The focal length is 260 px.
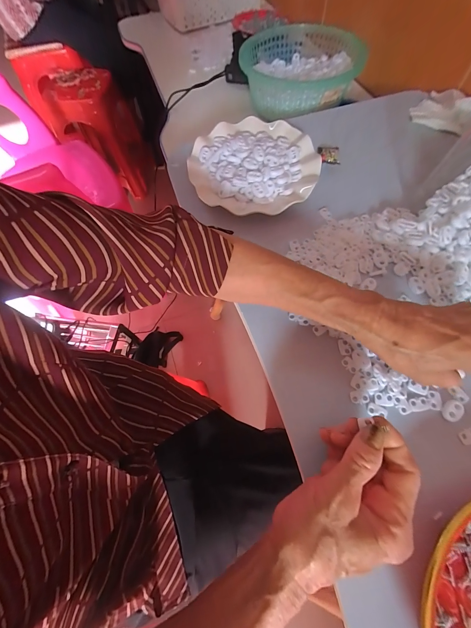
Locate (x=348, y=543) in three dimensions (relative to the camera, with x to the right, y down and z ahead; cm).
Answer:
(7.0, 14.3, 16.2)

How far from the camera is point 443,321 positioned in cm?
21.4

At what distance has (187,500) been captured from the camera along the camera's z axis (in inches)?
13.38

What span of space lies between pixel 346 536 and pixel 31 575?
23.8 cm

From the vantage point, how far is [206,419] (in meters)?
0.410

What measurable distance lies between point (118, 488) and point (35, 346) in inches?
7.11

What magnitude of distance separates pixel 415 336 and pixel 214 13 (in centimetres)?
95.4

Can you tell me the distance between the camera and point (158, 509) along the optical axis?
0.328m

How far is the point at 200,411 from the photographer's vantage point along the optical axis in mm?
413

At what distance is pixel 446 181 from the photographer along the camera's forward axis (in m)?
0.322

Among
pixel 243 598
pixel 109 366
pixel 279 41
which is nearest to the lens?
pixel 243 598

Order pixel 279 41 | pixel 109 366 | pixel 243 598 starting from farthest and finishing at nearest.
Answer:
pixel 279 41, pixel 109 366, pixel 243 598

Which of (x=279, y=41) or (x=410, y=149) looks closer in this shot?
(x=410, y=149)

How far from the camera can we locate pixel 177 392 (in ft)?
1.346

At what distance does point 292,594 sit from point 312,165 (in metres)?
0.437

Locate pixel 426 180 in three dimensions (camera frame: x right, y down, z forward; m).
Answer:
(0.241, -0.169, 0.328)

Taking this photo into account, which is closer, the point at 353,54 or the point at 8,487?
the point at 8,487

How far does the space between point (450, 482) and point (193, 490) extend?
284 mm

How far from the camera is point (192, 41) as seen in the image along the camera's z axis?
2.359 ft

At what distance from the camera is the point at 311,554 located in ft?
0.528

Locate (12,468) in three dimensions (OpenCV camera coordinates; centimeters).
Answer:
(-15.8, 10.9, 18.4)

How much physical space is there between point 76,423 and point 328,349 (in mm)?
271

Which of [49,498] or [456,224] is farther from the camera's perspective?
[456,224]
